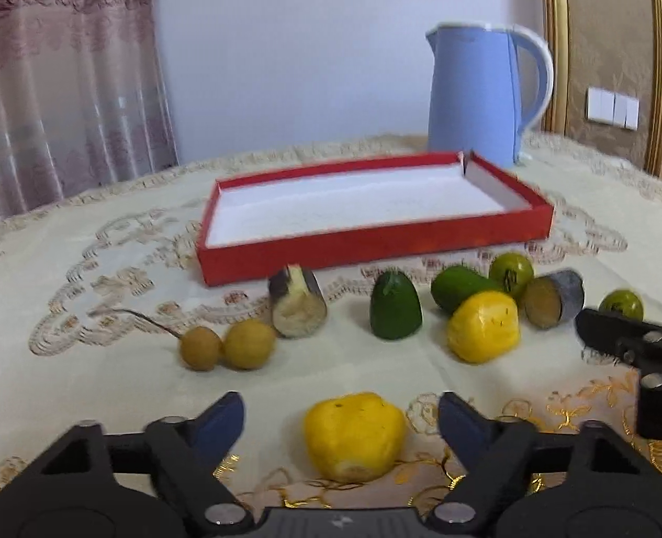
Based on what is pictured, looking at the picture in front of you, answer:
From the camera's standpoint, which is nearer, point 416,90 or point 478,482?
point 478,482

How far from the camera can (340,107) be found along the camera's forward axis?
1.230 meters

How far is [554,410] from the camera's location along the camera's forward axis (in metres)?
0.167

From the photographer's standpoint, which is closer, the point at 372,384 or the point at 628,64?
the point at 372,384

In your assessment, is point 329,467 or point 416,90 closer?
point 329,467

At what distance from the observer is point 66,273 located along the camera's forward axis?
35.0 cm

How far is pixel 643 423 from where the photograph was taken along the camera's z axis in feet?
0.283

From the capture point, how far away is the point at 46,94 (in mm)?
767

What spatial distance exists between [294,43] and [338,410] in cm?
126.8

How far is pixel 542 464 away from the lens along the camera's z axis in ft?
0.248

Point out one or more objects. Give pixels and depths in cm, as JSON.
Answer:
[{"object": "yellow fruit", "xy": [354, 435], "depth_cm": 14.6}]

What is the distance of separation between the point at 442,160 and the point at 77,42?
1101 mm

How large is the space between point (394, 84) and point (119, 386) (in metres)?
1.231

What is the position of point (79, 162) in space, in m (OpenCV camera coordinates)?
(-0.721, -0.322, 0.931)

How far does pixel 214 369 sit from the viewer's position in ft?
0.721

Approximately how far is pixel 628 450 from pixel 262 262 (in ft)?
0.872

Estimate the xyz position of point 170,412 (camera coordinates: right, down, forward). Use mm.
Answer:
(-88, 76, 189)

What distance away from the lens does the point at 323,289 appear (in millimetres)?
288
